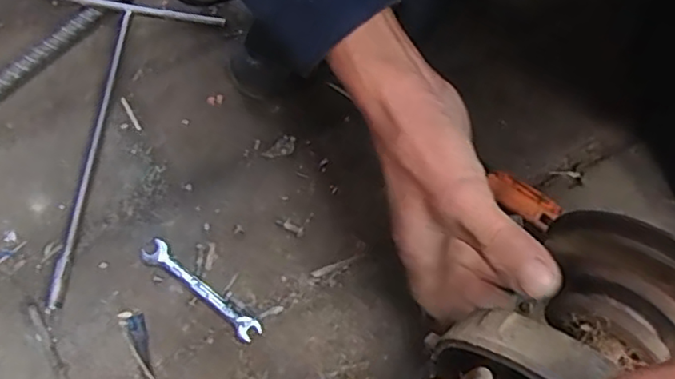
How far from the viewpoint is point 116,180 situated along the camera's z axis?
513 mm

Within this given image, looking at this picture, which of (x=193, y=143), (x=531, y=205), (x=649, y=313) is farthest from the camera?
(x=193, y=143)

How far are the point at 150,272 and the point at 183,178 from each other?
8.2 centimetres

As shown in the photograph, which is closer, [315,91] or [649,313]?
[649,313]

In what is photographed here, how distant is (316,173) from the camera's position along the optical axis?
504 mm

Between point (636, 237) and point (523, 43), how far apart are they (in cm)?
26.2

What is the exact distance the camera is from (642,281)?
33.0cm

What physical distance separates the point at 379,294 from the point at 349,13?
0.220m

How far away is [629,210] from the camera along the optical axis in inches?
18.94

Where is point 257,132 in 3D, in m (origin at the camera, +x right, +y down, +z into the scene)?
(-0.069, -0.049, 0.521)

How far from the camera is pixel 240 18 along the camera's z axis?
0.574 m

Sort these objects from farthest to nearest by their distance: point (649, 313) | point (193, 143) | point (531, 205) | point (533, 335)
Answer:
point (193, 143), point (531, 205), point (649, 313), point (533, 335)

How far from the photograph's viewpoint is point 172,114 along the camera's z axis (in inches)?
20.98

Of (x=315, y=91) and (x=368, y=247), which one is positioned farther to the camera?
(x=315, y=91)

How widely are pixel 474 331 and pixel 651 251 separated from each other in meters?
0.104

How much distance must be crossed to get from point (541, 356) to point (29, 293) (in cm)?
38.7

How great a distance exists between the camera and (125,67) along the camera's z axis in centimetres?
54.8

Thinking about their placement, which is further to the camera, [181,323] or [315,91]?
[315,91]

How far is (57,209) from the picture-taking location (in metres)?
0.502

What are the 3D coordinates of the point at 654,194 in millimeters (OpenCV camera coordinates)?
(249, 4, 480)

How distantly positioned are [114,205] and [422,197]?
290mm

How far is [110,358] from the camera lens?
45.2cm

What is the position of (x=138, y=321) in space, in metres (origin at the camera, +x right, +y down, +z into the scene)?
(-0.150, 0.100, 0.460)
